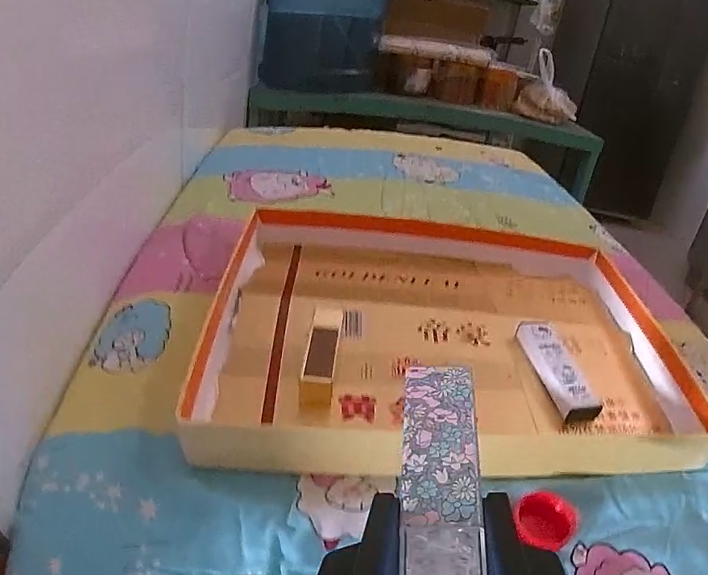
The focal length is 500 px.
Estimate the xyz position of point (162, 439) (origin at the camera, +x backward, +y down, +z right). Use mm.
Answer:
(-229, 71, -99)

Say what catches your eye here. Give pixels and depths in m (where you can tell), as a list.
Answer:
- green side table [424,110]: 1.018 m
- white wall [45,84]
- knotted plastic bag [548,95]: 1.045 m
- cartoon sheep quilt [167,542]: 0.182 m
- dark fridge [642,75]: 1.739 m
- big blue water jug [329,18]

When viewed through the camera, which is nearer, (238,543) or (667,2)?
(238,543)

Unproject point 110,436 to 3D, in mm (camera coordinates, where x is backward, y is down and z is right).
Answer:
(-227, 70, -130)

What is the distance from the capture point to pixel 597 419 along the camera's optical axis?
26.4cm

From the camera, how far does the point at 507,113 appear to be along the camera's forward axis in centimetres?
108.2

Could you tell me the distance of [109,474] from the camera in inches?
8.15

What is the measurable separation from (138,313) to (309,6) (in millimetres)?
874

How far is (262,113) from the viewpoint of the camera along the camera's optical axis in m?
1.021

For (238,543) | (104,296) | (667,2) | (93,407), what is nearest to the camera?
(238,543)

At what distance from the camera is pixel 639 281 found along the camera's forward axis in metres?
0.444

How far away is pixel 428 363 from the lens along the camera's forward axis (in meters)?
0.293

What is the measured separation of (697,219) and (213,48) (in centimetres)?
219.8

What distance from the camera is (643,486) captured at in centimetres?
22.1

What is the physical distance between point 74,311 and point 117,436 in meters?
0.105

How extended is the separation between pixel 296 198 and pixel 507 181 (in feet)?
0.987

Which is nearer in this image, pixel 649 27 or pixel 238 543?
pixel 238 543

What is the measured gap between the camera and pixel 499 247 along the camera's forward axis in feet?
1.339
